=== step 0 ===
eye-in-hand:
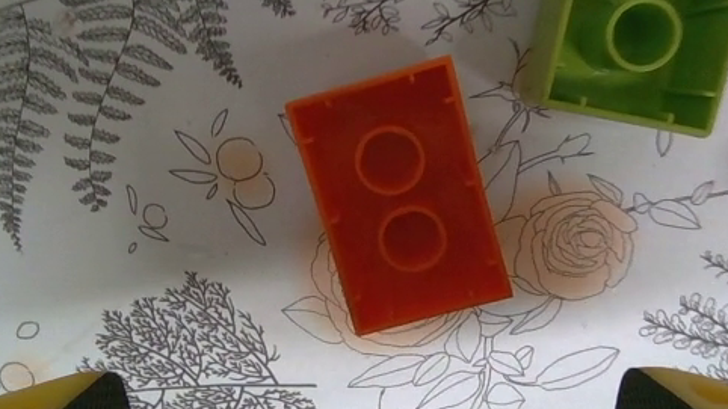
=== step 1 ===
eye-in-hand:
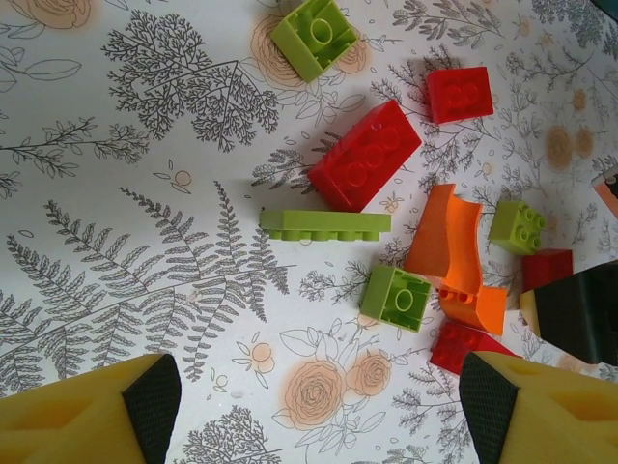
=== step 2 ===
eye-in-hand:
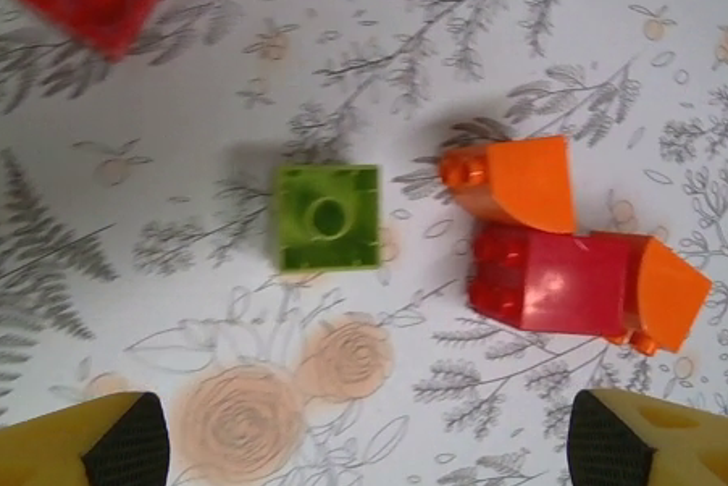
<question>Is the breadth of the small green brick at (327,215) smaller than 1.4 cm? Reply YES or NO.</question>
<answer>NO</answer>
